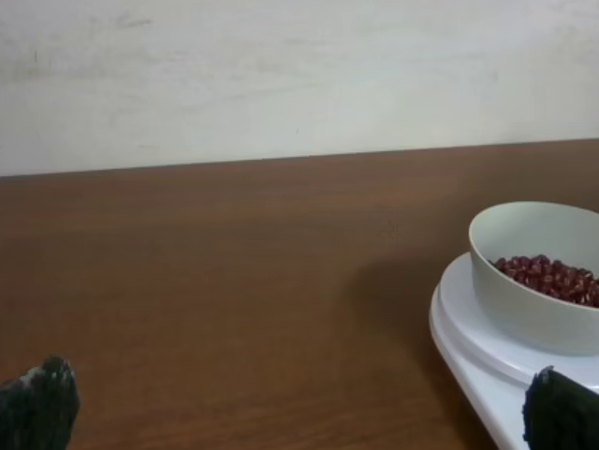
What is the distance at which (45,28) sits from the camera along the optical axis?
0.510 m

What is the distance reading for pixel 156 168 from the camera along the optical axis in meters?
0.591

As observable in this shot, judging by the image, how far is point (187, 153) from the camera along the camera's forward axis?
0.599 metres

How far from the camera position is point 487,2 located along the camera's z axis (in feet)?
1.876

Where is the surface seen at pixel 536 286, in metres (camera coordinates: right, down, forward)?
(0.157, 0.041, 0.314)

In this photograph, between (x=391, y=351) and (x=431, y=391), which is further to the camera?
(x=391, y=351)

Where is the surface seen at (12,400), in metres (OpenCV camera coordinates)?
(-0.045, 0.028, 0.077)

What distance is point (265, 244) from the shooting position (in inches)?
17.50

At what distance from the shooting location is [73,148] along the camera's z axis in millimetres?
575

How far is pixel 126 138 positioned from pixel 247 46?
0.181 m

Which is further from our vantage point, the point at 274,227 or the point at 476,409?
the point at 274,227

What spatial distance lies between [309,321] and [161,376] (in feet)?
0.359

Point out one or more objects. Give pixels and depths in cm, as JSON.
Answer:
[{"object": "scale", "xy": [485, 348], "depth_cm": 28.5}, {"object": "bowl", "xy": [571, 311], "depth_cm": 24.6}]

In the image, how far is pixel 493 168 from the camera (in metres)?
0.598

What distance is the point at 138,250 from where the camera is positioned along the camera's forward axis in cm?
43.4

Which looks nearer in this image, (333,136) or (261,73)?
(261,73)

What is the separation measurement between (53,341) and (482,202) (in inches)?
16.81

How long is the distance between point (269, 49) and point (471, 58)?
0.843 ft
